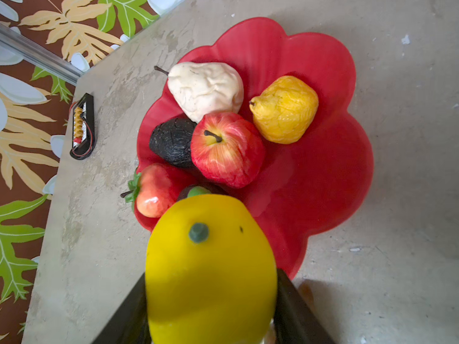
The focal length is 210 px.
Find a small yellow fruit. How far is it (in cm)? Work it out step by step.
Location: (283, 109)
Edge pixels: (268, 87), (304, 133)
Size in pixels = sqrt((304 - 268)^2 + (133 - 87)^2) = 58 px
Real size: about 4.9 cm
Distance from the camera = focal length * real size / size in pixels = 210 * 4.9 / 58 = 17.7 cm
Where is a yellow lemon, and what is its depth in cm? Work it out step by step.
Location: (209, 260)
Edge pixels: (145, 272), (276, 272)
Size in pixels = 276 - 145 = 131 px
Real size: about 4.9 cm
Distance from the camera = focal length * real size / size in pixels = 210 * 4.9 / 131 = 7.9 cm
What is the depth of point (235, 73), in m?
0.219
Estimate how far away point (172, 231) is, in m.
0.079
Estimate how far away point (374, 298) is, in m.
0.155
